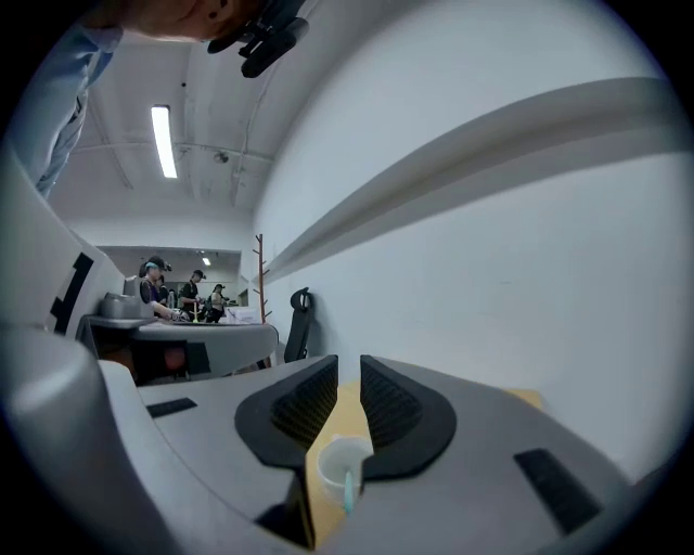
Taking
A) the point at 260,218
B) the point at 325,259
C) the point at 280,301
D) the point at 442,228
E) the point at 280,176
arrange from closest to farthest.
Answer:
the point at 442,228 < the point at 325,259 < the point at 280,176 < the point at 280,301 < the point at 260,218

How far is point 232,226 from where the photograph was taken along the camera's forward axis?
116.91 inches

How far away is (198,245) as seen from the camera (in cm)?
255.2

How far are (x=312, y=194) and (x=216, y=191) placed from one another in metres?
3.19

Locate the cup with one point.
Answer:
[337, 462]

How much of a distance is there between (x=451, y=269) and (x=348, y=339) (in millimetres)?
688

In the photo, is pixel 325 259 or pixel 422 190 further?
pixel 325 259

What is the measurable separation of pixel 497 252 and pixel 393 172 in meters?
0.45

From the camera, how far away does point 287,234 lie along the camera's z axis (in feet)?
4.16

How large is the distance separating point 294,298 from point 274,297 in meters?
1.03

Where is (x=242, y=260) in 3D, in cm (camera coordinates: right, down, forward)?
(-222.3, -29.6, 306.2)

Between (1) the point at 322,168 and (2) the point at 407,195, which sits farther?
(1) the point at 322,168

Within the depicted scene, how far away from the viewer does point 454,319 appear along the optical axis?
1.648ft

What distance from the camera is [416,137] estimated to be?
1.382 feet

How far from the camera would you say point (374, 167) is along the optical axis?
56.9cm

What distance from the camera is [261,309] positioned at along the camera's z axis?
1436 millimetres

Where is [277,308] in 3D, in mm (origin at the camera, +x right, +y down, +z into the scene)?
(-947, 444, 2035)

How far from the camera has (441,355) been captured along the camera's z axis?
1.726ft
